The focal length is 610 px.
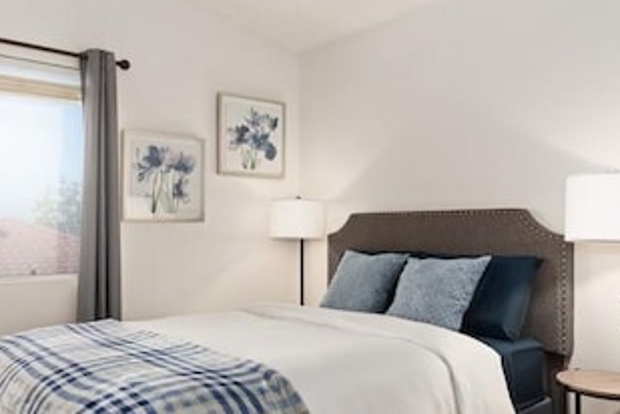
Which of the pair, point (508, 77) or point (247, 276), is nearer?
point (508, 77)

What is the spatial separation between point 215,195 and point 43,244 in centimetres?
114

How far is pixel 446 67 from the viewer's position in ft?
11.7

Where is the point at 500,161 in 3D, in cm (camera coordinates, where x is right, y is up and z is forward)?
(100, 23, 325)

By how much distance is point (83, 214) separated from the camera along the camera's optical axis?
3450 mm

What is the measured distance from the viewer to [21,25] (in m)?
3.44

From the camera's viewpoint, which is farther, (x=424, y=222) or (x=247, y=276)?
(x=247, y=276)

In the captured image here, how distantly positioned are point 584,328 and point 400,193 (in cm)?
138

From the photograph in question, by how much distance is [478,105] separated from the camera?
337 centimetres

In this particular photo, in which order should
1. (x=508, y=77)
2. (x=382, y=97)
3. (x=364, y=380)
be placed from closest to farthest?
(x=364, y=380), (x=508, y=77), (x=382, y=97)

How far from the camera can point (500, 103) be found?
3267mm

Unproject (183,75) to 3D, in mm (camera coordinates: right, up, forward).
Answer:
(-815, 835, 4044)

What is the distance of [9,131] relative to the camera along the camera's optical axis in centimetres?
341

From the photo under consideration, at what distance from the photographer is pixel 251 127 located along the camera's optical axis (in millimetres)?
4322

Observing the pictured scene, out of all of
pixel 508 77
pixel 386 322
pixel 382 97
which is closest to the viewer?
pixel 386 322

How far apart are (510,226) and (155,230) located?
2122mm

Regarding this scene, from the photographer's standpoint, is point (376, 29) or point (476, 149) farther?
point (376, 29)

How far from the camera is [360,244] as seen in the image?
3.95 m

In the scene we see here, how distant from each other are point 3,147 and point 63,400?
83.5 inches

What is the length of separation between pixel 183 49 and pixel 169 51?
0.34 ft

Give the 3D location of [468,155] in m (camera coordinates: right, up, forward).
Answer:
(0.87, 0.27, 3.41)

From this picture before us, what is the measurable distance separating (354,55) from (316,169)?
83 centimetres

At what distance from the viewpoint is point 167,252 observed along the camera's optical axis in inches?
153
